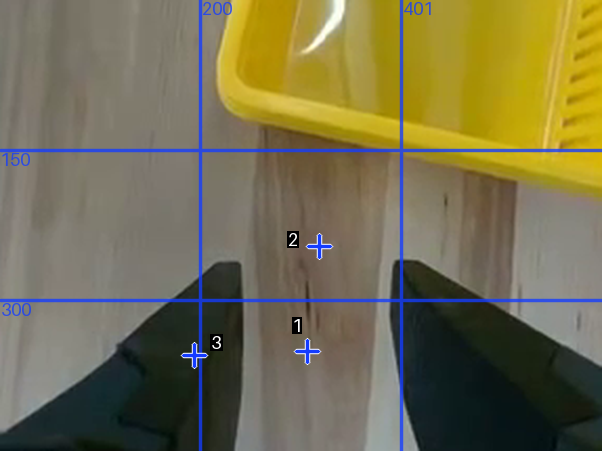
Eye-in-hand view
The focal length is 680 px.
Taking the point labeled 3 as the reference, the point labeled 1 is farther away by 148 mm.
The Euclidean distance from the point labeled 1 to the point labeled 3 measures 151 mm.
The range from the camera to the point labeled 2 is 223 mm.
